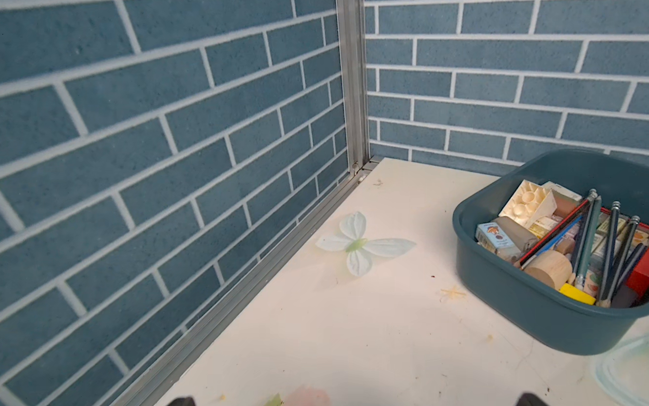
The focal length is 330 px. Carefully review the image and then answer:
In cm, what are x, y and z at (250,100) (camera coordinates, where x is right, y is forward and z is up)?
(-8.3, 39.0, 11.0)

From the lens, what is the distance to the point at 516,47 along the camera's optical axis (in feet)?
1.29

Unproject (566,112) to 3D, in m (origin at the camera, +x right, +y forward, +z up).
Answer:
(0.316, 0.399, 0.110)

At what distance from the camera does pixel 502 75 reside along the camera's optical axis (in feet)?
1.37

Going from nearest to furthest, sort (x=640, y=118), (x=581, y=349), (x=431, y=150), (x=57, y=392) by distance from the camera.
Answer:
(x=581, y=349) → (x=57, y=392) → (x=640, y=118) → (x=431, y=150)

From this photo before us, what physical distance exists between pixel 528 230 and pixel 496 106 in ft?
0.66

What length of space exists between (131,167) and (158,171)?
0.02m

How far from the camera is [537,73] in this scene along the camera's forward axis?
15.60 inches

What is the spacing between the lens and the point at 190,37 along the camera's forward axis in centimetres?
31.5

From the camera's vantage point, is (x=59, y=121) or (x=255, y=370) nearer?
(x=59, y=121)

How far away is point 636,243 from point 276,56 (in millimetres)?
437

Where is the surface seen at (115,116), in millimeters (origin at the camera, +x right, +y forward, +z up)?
(-162, 274, 63)

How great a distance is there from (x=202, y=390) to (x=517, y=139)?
0.47m

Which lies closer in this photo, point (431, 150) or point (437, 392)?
point (437, 392)

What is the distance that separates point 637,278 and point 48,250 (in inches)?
18.56

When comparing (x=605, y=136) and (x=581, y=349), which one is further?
(x=605, y=136)

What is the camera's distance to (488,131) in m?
0.46

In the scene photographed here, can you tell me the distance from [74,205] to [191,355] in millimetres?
149

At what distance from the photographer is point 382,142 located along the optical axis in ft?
1.84

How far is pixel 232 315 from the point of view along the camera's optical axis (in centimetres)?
33.5

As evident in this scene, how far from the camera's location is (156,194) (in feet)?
1.04

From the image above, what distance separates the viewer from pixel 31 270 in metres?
0.25

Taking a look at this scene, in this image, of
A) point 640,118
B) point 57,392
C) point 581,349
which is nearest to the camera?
point 581,349
